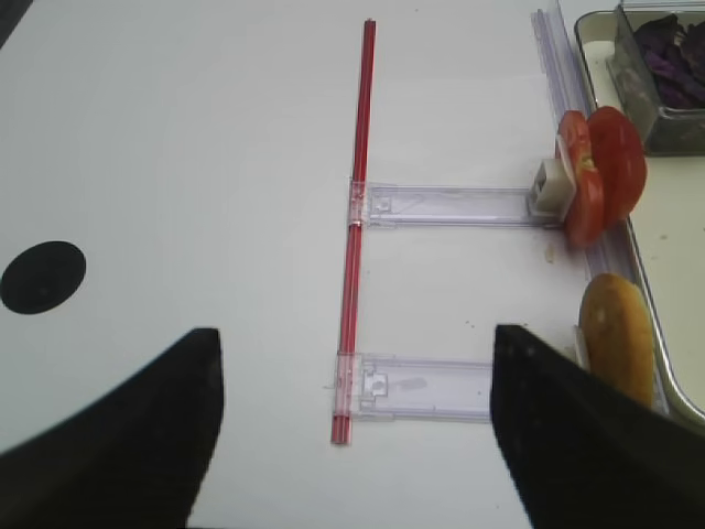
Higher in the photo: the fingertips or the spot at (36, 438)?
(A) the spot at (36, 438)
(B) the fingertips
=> B
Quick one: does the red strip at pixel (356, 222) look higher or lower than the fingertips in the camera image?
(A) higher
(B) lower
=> A
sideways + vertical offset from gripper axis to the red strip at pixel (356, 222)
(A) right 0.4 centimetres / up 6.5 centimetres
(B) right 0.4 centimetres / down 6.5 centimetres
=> B
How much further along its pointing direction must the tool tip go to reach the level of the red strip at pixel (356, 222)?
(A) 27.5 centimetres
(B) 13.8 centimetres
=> A
